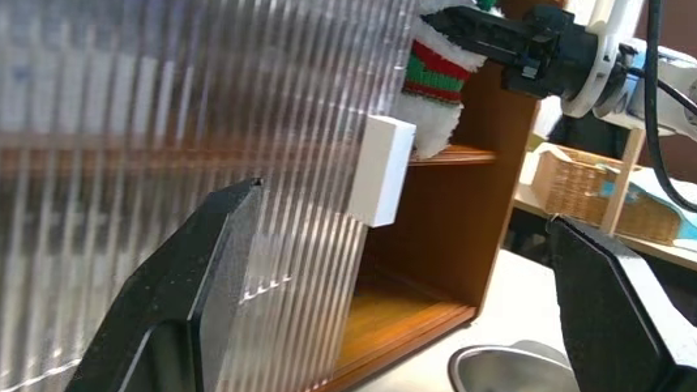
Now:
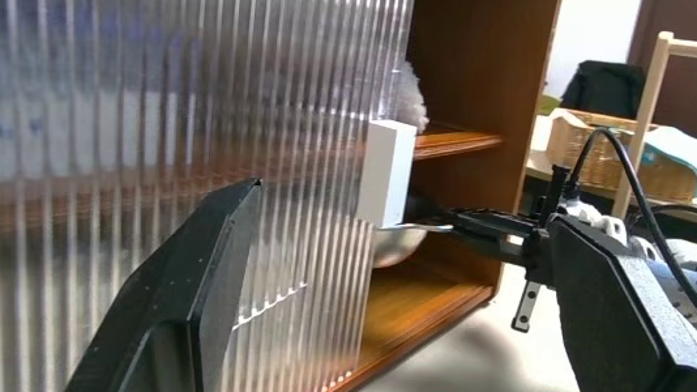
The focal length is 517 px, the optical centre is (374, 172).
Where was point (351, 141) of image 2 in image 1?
[348, 134]
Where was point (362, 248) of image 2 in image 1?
[350, 247]
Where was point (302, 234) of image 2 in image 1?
[289, 225]
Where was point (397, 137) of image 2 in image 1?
[395, 134]
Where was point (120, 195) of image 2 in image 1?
[104, 158]
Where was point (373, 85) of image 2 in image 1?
[375, 79]
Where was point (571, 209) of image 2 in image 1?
hidden
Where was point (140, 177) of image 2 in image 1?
[127, 143]
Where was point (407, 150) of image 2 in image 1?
[405, 149]
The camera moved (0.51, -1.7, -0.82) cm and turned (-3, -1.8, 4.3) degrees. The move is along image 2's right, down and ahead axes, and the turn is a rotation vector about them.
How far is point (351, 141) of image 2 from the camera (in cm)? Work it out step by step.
In image 1: (348, 134)
Lens distortion: small
Without the rotation = (348, 134) rotated by (3, 1.8, -4.3) degrees = (360, 108)
Parallax in y = 108 − 141 = -33 px
Pixels from centre = 108 − 172 = -64 px
Depth = (focal length × move down − pixels from centre × move ahead) / parallax = (517 × (-1.7) − (-64) × (-0.82)) / (-33) = (-878.9 − 52.48) / (-33) = -931.38 / (-33) = 28.2 cm
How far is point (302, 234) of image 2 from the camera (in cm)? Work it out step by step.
In image 1: (289, 225)
Lens distortion: small
Without the rotation = (289, 225) rotated by (3, 1.8, -4.3) degrees = (309, 203)
Parallax in y = 203 − 234 = -31 px
Pixels from centre = 203 − 172 = 31 px
Depth = (focal length × move down − pixels from centre × move ahead) / parallax = (517 × (-1.7) − 31 × (-0.82)) / (-31) = (-878.9 − (-25.42)) / (-31) = -853.48 / (-31) = 27.5 cm
